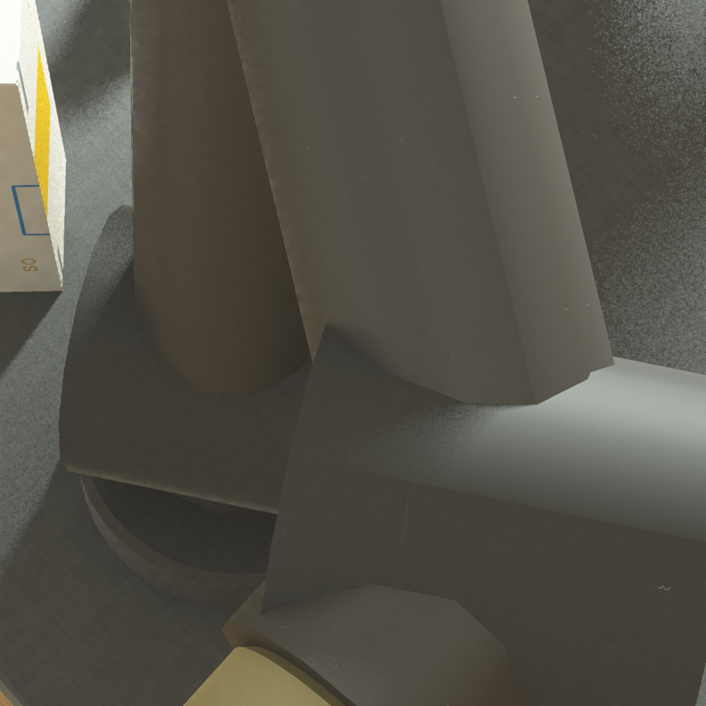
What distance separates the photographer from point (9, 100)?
0.975 meters

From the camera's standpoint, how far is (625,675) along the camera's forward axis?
665mm

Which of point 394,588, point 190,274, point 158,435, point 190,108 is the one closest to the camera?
point 394,588

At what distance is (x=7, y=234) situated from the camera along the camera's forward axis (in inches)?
42.23

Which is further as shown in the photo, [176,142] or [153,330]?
[153,330]

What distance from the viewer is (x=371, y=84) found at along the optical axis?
2.219ft

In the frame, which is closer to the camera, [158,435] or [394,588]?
[394,588]

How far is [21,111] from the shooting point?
0.982 m

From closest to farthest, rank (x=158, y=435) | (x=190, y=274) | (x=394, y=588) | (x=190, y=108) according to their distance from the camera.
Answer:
1. (x=394, y=588)
2. (x=190, y=108)
3. (x=190, y=274)
4. (x=158, y=435)

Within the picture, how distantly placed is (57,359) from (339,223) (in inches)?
17.51

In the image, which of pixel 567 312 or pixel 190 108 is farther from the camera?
pixel 190 108

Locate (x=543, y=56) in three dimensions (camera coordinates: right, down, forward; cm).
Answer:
(8.5, -13.2, 117.2)

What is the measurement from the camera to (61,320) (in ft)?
3.664

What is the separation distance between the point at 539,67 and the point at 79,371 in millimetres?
314

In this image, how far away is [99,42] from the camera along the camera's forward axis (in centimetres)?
117.4

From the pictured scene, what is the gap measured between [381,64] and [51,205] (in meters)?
0.429

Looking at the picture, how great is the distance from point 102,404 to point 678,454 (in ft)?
1.142

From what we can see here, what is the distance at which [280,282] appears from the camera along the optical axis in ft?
2.991

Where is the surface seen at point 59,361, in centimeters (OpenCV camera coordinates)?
(-12.4, 0.4, 110.9)

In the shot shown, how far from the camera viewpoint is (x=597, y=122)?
1158mm

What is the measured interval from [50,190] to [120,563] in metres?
0.155

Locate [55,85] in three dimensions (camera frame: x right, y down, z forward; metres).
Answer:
(-0.132, -0.119, 1.165)

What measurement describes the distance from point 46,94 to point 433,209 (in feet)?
1.394
